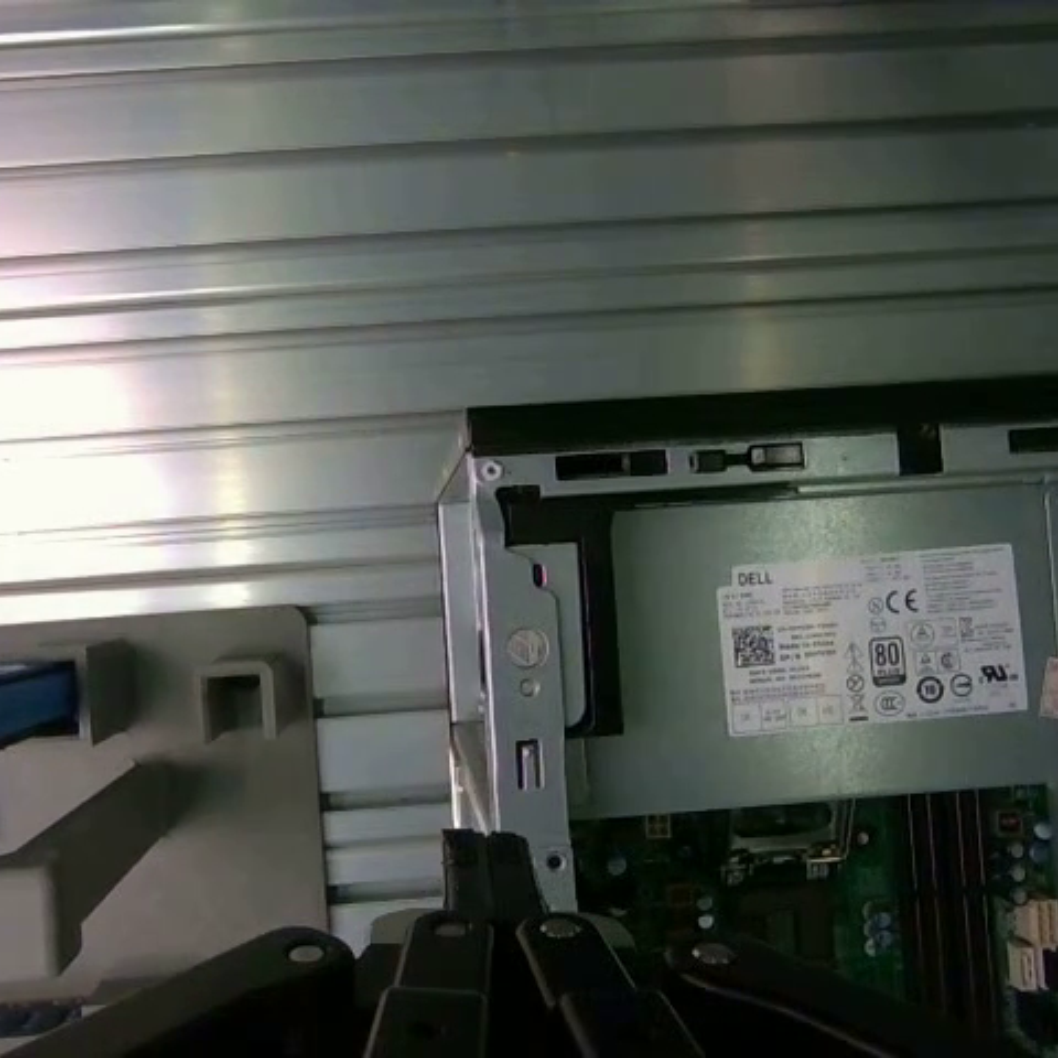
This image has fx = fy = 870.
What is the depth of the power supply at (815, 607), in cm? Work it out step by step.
Real span: about 7.7 cm
Opposite edges: (806, 490), (831, 796)
Span in the image = sqrt((831 - 806)^2 + (796 - 490)^2) = 307 px
Distance from the camera = focal length * real span / span in the image = 870 * 7.7 / 307 = 21.8 cm
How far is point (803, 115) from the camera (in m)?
0.387
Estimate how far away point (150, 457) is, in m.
0.374
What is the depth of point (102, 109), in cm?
37.9
